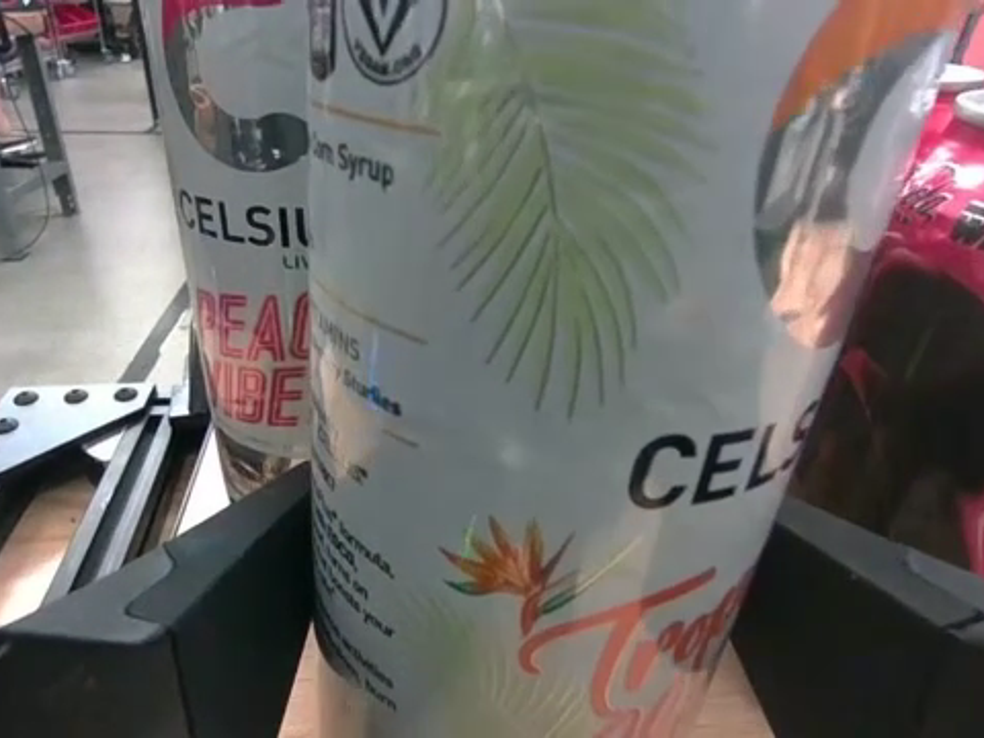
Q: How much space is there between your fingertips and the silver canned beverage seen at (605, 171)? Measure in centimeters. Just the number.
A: 7
